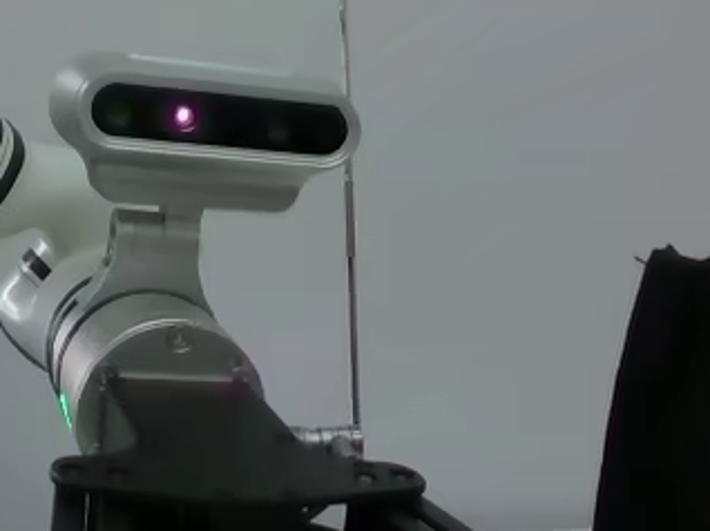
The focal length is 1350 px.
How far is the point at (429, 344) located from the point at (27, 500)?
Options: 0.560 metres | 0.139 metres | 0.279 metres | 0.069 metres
0.279 metres
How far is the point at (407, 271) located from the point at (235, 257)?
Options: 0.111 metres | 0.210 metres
0.111 metres
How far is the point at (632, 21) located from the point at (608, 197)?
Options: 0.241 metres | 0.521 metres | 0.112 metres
0.112 metres
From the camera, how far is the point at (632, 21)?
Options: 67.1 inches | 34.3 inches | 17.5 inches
34.3 inches
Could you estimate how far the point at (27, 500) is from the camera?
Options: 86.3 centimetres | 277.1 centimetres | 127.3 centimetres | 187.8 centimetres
86.3 centimetres
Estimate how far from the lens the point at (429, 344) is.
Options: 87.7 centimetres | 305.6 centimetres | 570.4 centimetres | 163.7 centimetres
87.7 centimetres
